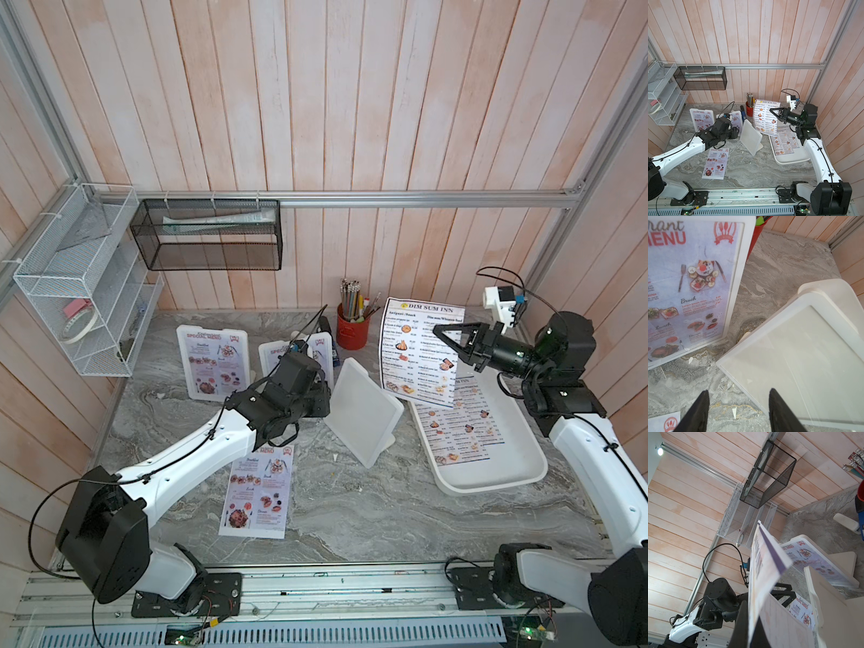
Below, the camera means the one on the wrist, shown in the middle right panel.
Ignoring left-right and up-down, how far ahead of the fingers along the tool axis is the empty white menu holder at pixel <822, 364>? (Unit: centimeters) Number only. 2.6
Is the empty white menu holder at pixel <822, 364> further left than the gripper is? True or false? false
